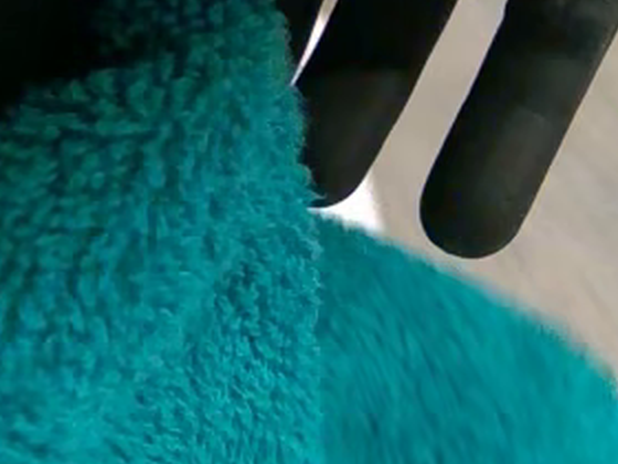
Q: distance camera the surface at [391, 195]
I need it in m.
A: roughly 0.780 metres
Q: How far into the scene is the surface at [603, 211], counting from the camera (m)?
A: roughly 0.695 metres
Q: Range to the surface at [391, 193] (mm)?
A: roughly 780 millimetres
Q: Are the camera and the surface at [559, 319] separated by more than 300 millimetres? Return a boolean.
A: true
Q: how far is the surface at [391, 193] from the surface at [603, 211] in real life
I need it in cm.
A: roughly 17.6 centimetres
